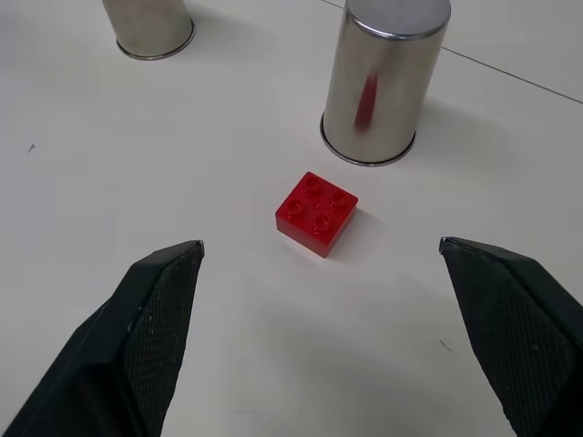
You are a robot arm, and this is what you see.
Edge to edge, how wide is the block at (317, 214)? About 3.4 cm, judging by the image.
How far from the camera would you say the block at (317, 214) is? Roughly 18.3 cm from the viewpoint.
